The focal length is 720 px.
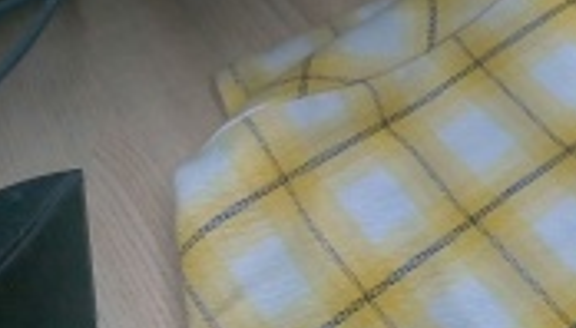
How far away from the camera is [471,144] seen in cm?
16.3

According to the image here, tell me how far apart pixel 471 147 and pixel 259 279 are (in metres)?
0.06

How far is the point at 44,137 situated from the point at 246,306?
0.251ft

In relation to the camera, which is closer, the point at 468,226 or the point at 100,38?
the point at 468,226

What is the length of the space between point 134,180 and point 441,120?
0.07m

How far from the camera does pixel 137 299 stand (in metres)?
0.16

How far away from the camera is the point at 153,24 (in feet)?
0.66

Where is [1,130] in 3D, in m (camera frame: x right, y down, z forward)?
(-0.072, -0.008, 0.185)

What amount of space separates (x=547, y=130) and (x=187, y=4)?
104 millimetres

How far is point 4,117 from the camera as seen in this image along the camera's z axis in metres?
0.19

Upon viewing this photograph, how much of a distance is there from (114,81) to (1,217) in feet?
0.37

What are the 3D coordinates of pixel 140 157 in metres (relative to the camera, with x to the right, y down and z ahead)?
(-0.036, -0.002, 0.178)

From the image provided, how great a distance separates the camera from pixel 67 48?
0.652 feet

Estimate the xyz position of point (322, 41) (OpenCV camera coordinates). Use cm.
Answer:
(0.9, -3.2, 18.7)

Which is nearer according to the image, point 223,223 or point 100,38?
point 223,223

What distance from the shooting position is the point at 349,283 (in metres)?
0.15

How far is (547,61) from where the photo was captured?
6.72 inches

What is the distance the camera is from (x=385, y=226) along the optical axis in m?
0.15

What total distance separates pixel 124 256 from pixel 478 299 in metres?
0.08

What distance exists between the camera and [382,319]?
14.3cm
